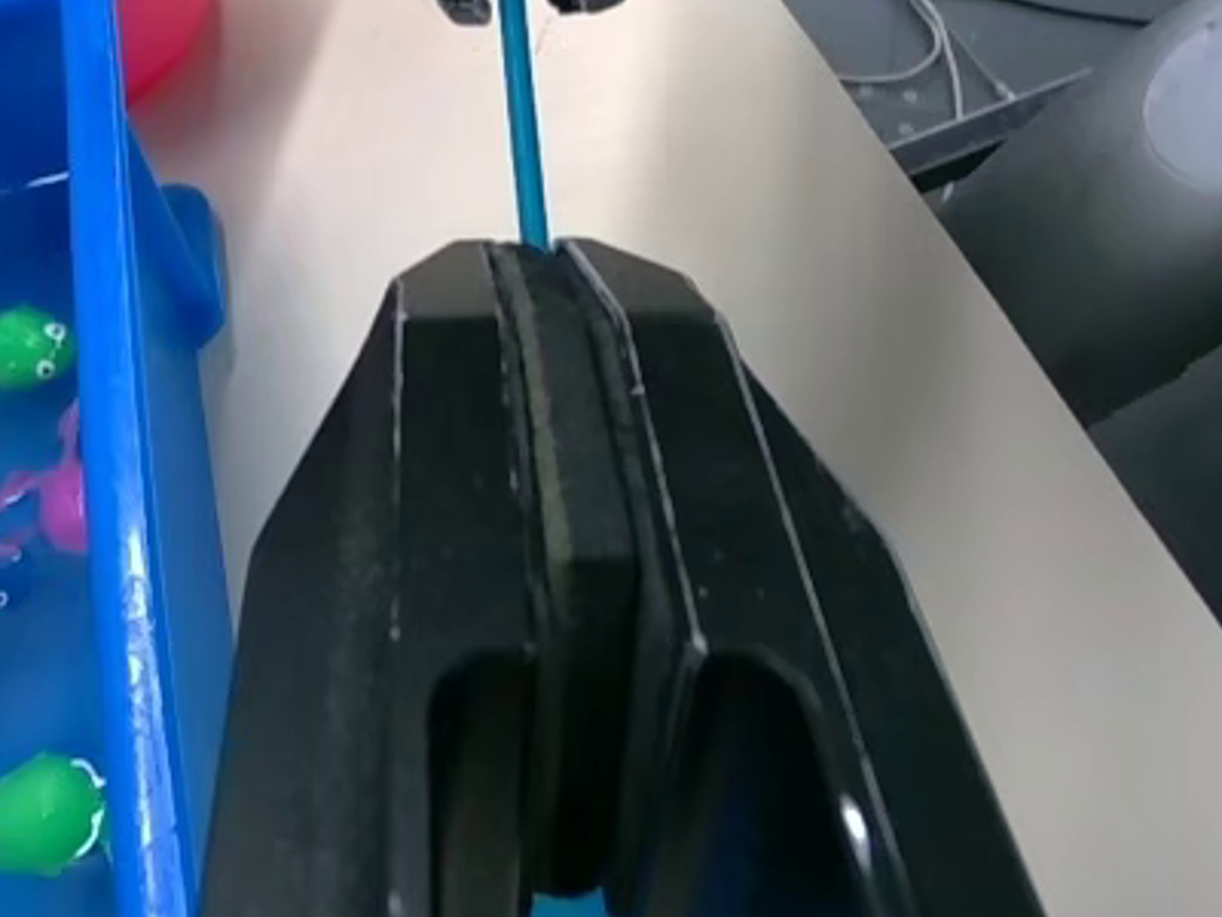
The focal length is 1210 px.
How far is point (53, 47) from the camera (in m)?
0.250
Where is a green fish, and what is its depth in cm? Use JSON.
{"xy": [38, 820], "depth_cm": 19.5}
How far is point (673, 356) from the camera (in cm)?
6.9
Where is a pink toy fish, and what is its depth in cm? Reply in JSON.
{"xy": [53, 490], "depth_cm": 23.9}
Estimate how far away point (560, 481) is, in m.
0.062
